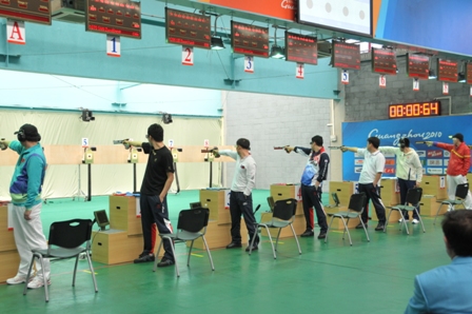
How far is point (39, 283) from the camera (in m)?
6.67
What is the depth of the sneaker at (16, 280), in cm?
691.3
